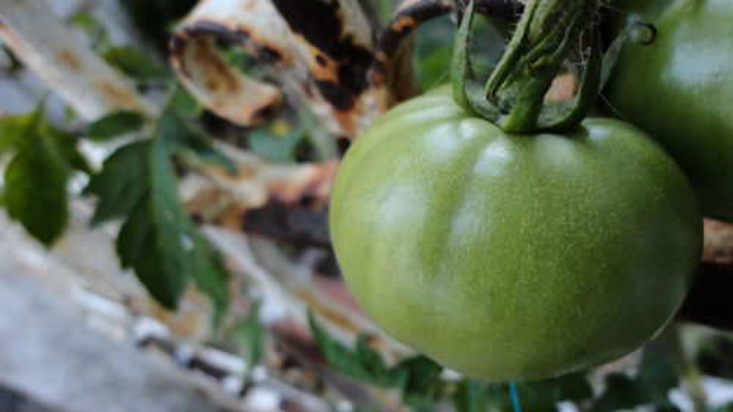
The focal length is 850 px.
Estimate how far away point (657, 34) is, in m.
0.18
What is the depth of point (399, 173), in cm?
17.3
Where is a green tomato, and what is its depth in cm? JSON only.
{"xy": [512, 239], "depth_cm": 16.4}
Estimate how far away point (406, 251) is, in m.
0.17
